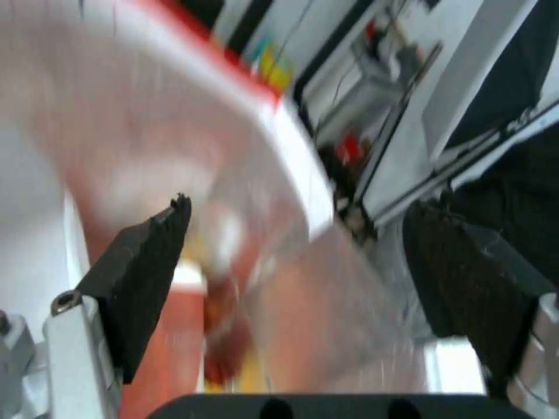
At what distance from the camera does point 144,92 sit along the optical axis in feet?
0.740

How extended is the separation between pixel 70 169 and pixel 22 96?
0.237 ft

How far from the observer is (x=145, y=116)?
242 millimetres

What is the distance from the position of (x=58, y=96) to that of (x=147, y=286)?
0.601ft

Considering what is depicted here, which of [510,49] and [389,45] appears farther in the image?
[389,45]

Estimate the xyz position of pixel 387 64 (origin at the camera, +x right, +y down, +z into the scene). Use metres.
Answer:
(0.695, -0.698, 1.818)

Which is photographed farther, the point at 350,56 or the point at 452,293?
the point at 350,56

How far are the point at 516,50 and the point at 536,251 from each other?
2.926ft

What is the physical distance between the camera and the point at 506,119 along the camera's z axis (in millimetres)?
1301

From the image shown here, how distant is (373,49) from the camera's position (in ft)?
5.666

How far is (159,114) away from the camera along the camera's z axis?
24.3 centimetres

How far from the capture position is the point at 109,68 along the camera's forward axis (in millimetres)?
205

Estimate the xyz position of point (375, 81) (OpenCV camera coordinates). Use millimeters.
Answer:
(587, -590, 1732)

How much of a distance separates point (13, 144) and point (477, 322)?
0.952 ft

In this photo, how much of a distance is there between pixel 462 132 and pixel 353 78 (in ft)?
1.941

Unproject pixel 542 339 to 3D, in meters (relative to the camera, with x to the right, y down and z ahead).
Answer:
(0.066, 0.025, 0.071)

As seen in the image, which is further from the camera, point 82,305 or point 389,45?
point 389,45

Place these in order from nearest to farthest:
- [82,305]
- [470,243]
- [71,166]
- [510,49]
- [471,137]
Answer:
[82,305] < [470,243] < [71,166] < [510,49] < [471,137]

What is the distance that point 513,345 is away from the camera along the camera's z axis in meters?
0.078

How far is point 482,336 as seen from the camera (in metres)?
0.089

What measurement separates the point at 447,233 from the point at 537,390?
43 mm

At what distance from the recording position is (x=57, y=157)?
24.0 centimetres

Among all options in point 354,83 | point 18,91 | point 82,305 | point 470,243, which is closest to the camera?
point 82,305
